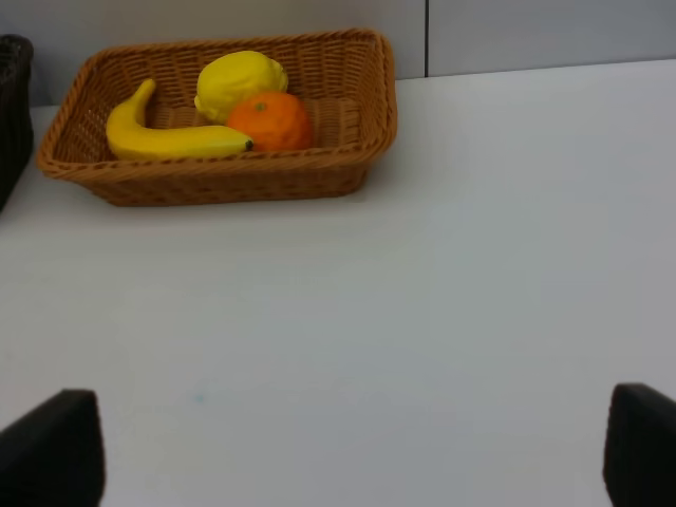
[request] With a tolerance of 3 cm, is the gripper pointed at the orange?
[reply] nope
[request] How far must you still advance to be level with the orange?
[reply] 43.5 cm
